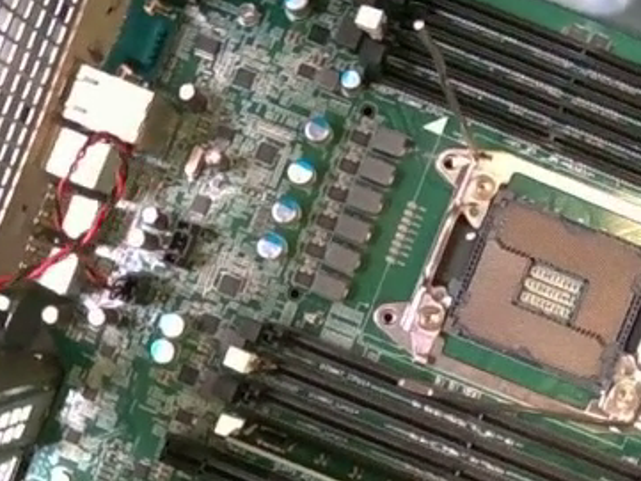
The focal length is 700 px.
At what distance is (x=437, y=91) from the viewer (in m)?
0.235

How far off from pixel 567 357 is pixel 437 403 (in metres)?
0.046

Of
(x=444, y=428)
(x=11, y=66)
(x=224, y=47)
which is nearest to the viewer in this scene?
(x=11, y=66)

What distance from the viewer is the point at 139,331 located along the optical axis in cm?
24.3

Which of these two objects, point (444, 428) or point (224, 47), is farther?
point (224, 47)

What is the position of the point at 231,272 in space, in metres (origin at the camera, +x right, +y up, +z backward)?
(-0.030, -0.011, -0.242)

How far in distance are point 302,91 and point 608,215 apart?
11.2cm

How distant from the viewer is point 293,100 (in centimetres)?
24.4

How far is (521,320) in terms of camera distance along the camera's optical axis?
228mm

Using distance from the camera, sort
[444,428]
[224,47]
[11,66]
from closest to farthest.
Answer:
[11,66], [444,428], [224,47]

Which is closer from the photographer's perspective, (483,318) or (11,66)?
(11,66)

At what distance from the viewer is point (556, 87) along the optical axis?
23.4cm

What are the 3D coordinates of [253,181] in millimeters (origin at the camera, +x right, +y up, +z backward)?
(-23, 20, -243)

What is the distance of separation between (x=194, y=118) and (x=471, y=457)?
0.489 ft

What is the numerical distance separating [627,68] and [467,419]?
129mm

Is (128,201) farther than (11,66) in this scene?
Yes

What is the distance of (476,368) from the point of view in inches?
9.04

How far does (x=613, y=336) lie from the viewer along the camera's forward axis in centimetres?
22.5

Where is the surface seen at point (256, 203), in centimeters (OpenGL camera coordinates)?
(-2.1, 1.2, -24.3)

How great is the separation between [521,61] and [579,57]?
1.9 centimetres

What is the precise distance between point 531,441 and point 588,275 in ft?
0.192

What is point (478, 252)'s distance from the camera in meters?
0.231

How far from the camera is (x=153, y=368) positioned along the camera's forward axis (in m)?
0.242
